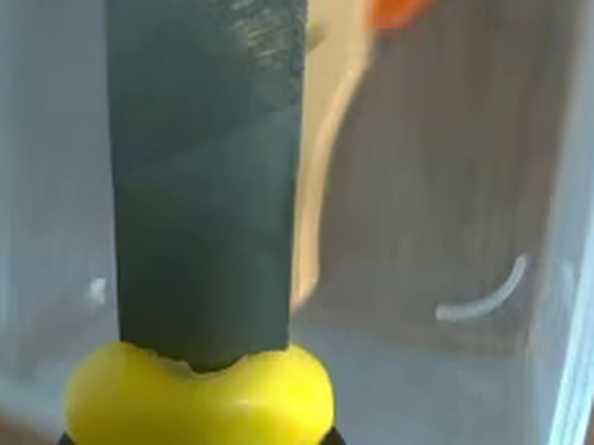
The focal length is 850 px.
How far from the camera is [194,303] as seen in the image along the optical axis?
0.081 m

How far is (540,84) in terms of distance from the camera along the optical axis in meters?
0.292

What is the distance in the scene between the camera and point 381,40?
30.4 cm

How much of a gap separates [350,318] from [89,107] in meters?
0.137

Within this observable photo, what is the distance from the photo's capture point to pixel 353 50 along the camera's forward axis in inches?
11.91

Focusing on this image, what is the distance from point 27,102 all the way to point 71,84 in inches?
1.02

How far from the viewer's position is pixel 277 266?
0.080m

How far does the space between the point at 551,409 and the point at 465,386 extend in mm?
31

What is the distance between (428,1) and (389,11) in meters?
0.014

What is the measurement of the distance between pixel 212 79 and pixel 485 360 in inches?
10.68

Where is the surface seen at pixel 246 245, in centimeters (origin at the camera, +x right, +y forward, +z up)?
(-0.5, 7.9, -0.2)

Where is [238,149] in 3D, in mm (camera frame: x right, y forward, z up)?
(-5, 75, 7)

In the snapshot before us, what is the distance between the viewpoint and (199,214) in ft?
0.254

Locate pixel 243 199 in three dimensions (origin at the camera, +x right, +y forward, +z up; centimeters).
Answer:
(-0.5, 7.7, 0.2)

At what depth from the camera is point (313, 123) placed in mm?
317

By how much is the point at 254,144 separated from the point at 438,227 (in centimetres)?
24.8

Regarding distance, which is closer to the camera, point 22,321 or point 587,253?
point 587,253

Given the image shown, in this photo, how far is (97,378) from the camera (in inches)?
3.23

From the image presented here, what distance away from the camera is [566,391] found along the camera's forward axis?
0.319 m

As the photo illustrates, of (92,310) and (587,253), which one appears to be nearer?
(587,253)
